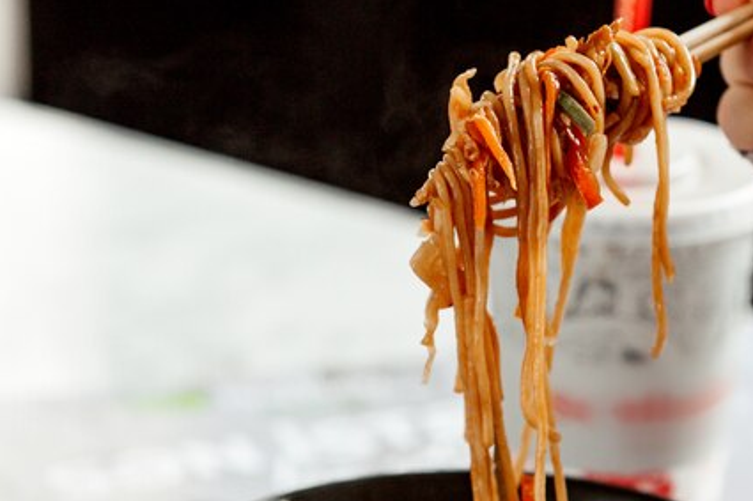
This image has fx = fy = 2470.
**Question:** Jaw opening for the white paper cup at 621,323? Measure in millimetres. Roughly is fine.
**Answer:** 76

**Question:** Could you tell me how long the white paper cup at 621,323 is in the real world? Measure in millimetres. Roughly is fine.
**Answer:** 111

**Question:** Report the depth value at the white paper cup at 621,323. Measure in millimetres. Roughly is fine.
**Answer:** 734

